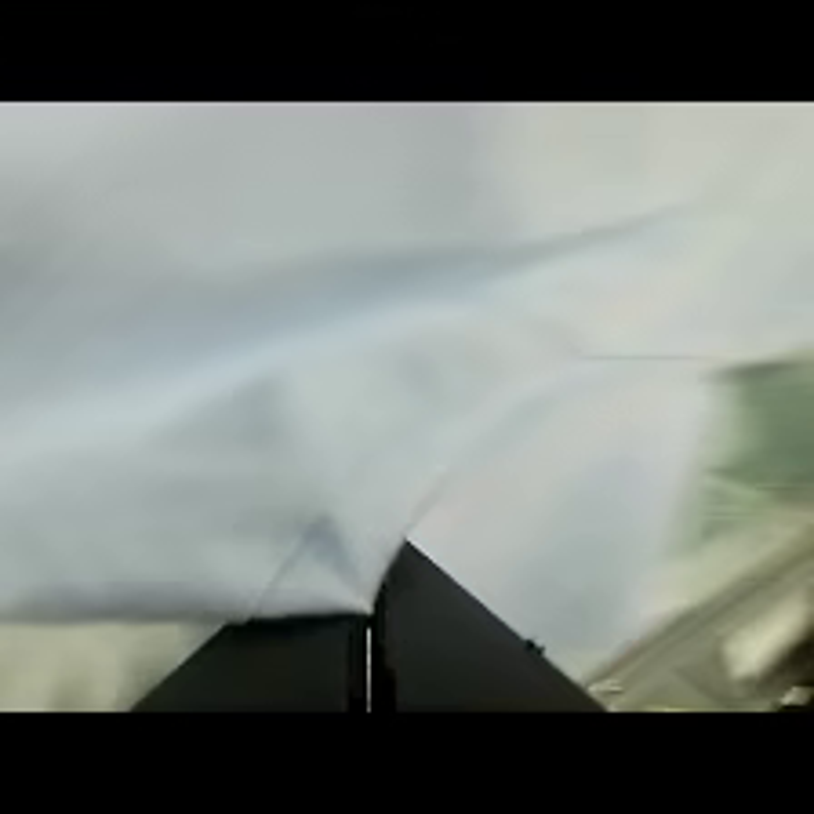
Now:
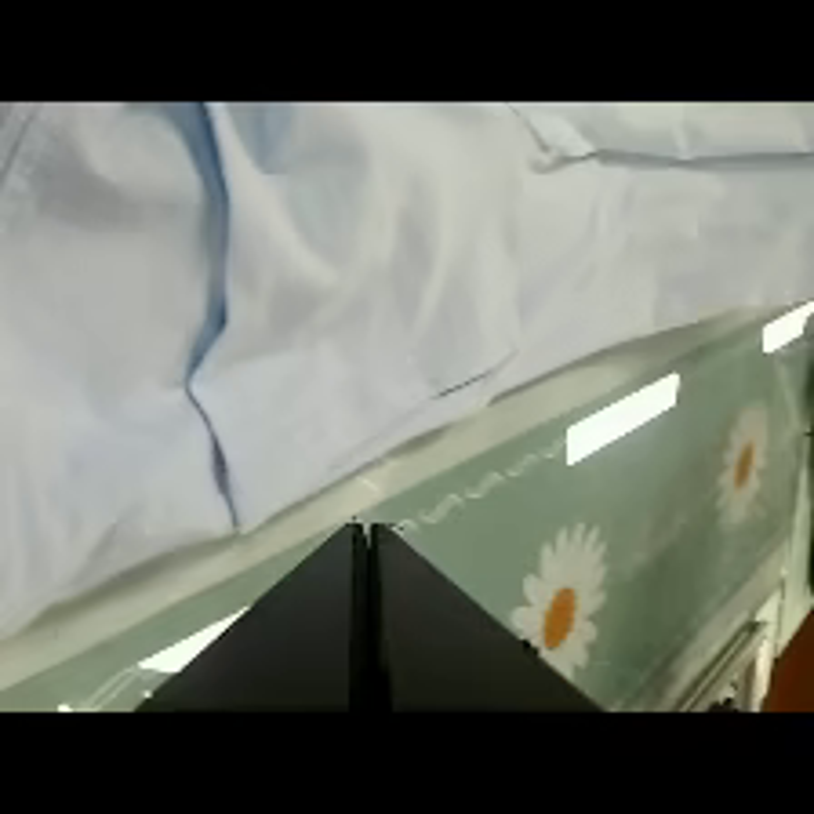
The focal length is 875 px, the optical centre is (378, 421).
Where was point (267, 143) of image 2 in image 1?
out of view
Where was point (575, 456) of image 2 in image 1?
out of view
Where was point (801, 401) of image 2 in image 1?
out of view
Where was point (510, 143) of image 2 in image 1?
out of view
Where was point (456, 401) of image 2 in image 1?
out of view
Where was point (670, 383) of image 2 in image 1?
out of view
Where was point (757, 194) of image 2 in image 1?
out of view
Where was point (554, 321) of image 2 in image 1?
out of view
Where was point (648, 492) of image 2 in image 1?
out of view
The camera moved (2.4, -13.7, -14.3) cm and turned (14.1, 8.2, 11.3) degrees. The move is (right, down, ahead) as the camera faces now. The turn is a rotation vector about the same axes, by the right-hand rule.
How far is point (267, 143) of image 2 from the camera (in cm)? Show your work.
Match in image 1: out of view, so can't triangulate
Depth by eye ~ 28.6 cm
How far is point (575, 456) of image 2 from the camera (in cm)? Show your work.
Match in image 1: out of view, so can't triangulate
Depth by eye ~ 49.9 cm
